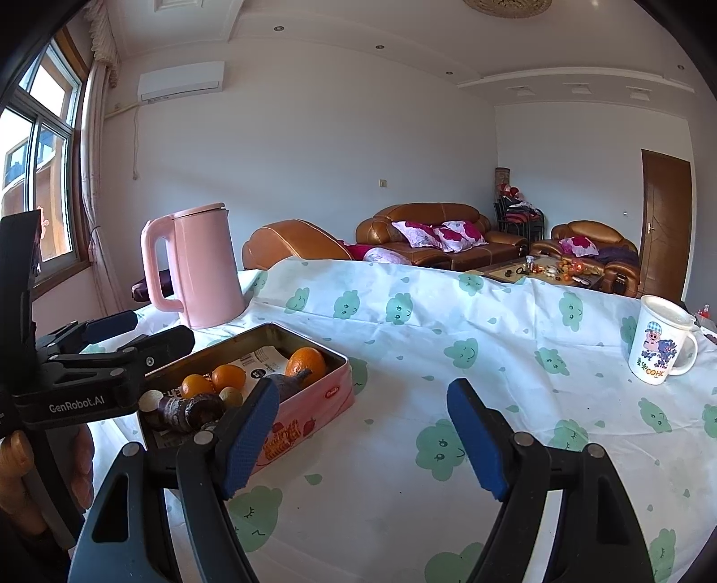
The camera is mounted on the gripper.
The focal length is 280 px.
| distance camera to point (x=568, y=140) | 8.7 feet |
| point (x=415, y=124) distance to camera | 9.3 feet |
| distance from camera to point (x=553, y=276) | 5.4 feet |
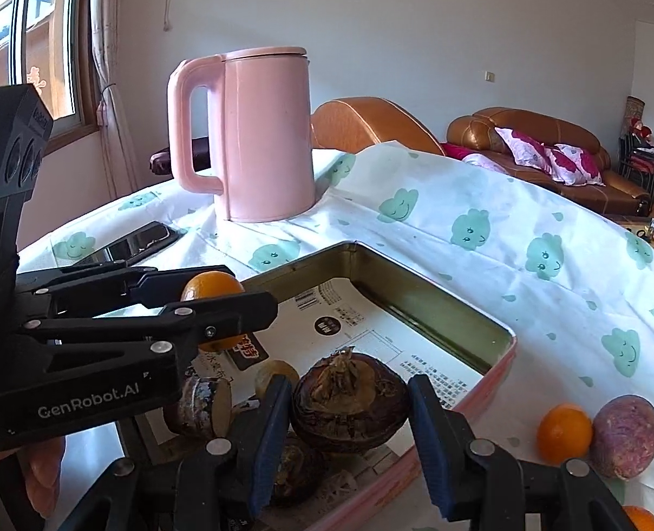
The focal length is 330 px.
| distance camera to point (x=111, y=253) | 1.1 feet |
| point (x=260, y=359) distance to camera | 0.7 feet |
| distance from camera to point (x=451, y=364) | 0.7 feet |
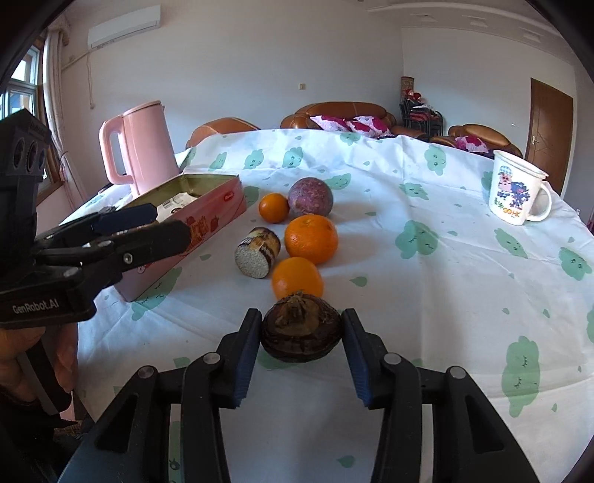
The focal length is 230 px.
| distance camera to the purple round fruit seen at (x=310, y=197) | 0.7 feet |
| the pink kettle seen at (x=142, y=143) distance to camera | 1.2 feet |
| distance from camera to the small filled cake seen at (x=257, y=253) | 0.6 feet |
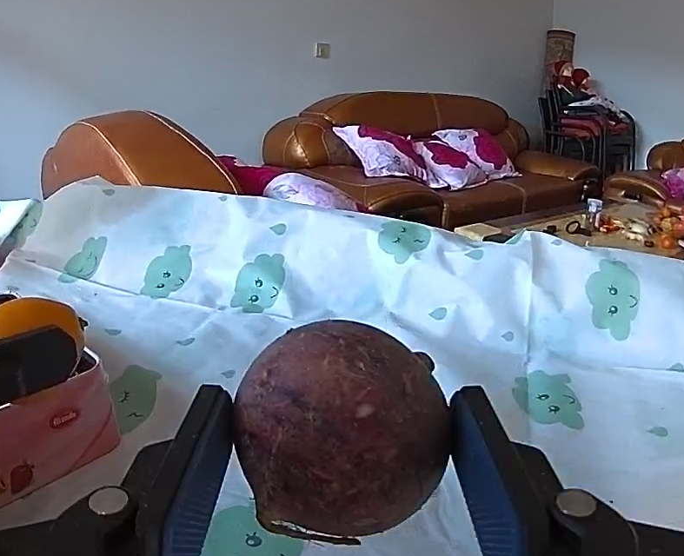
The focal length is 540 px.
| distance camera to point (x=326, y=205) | 5.0 feet |
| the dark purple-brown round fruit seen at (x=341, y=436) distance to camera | 0.3 feet |
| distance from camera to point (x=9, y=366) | 0.4 feet |
